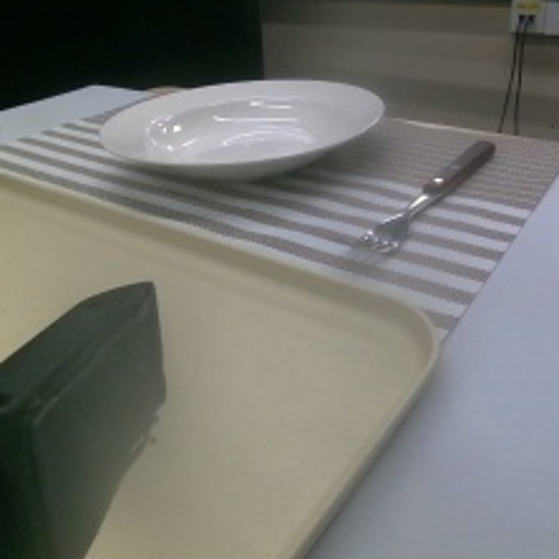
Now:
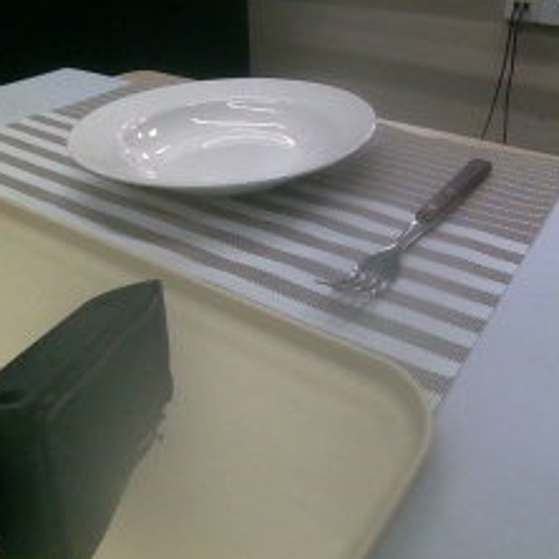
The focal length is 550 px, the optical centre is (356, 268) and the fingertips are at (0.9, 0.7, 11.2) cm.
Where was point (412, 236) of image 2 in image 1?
[419, 206]
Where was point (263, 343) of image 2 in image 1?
[282, 292]
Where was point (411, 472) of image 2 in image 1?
[415, 391]
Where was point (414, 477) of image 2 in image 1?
[417, 395]
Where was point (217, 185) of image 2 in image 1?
[236, 163]
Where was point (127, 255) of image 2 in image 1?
[156, 227]
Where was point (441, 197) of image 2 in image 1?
[446, 172]
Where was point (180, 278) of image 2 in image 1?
[204, 242]
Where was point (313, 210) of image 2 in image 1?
[327, 189]
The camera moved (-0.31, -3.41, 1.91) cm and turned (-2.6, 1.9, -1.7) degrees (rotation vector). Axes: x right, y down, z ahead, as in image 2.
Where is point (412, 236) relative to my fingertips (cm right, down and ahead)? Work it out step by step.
Same point in image 1: (419, 206)
Lens distortion: small
Without the rotation = (419, 206) rotated by (2.6, -1.9, 1.7) degrees = (403, 182)
Disparity in y = 182 - 236 = -54 px
Pixels from centre = 182 - 268 = -86 px
Depth = (focal length * move down - pixels from centre * move ahead) / disparity = (550 * (-3.41) - (-86) * 1.91) / (-54) = (-1875.5 - (-164.26)) / (-54) = -1711.24 / (-54) = 31.7 cm
Right of the camera = (x - centre x) * depth / focal length = (412 - 356) * 31.7 / 550 = 3.2 cm
Down from the camera = (y - centre y) * depth / focal length = (236 - 268) * 31.7 / 550 = -1.8 cm
From the fingertips = (right, down, depth) - fingertips = (3.2, -1.8, 31.7) - (0.9, 0.7, 11.2) = (2.3, -2.5, 20.5) cm
Would closing now pinch that exact spot? no
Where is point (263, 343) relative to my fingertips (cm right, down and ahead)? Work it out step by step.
Same point in image 1: (282, 292)
Lens distortion: small
Without the rotation = (282, 292) rotated by (2.6, -1.9, 1.7) degrees = (263, 265)
Disparity in y = 265 - 343 = -78 px
Pixels from centre = 265 - 268 = -3 px
Depth = (focal length * move down - pixels from centre * move ahead) / disparity = (550 * (-3.41) - (-3) * 1.91) / (-78) = (-1875.5 - (-5.73)) / (-78) = -1869.77 / (-78) = 24.0 cm
Right of the camera = (x - centre x) * depth / focal length = (263 - 356) * 24.0 / 550 = -4.1 cm
Down from the camera = (y - centre y) * depth / focal length = (343 - 268) * 24.0 / 550 = 3.3 cm
From the fingertips = (right, down, depth) - fingertips = (-4.1, 3.3, 24.0) - (0.9, 0.7, 11.2) = (-5.0, 2.6, 12.8) cm
Would closing now pinch that exact spot? no
